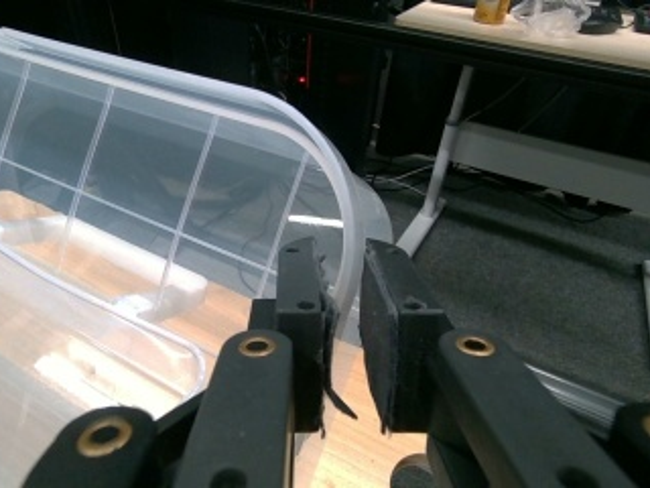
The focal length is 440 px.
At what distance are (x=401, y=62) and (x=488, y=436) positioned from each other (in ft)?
5.900

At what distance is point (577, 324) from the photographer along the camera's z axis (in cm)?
131.0

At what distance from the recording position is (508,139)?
1402 millimetres

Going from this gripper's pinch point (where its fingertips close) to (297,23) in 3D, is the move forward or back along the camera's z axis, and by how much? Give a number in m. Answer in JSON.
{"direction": "forward", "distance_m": 0.847}

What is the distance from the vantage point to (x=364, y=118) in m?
1.684

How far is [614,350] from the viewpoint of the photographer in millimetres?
1246

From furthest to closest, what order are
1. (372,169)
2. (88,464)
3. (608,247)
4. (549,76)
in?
(372,169) → (608,247) → (549,76) → (88,464)

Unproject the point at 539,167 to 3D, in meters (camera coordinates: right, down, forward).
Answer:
(0.665, -0.238, 1.408)

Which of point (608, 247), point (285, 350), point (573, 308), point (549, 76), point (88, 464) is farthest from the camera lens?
point (608, 247)

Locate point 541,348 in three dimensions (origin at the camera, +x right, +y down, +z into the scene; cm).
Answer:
(58.7, 28.5, 123.0)

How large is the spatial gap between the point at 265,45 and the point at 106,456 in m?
1.660

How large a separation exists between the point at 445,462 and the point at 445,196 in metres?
1.793

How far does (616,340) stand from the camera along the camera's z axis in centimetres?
127.2

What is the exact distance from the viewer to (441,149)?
1476 mm

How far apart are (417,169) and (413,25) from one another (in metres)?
1.016

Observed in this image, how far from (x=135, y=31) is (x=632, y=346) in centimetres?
173.2

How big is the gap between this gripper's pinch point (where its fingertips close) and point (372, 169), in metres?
1.802

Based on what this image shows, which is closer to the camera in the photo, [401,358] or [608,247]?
[401,358]

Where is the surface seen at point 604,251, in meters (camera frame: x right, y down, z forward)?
(0.974, 0.025, 1.589)

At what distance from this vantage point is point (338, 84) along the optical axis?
1729mm

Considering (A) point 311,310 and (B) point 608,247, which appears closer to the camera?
(A) point 311,310

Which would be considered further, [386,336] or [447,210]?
[447,210]

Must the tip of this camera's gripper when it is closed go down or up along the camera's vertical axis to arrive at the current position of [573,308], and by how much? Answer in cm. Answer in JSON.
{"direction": "down", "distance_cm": 18.6}

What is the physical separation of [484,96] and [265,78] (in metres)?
0.759

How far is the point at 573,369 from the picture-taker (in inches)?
46.75

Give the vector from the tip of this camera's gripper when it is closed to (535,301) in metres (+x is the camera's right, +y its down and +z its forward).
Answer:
(0.632, 0.169, 1.258)

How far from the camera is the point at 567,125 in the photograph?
1543mm
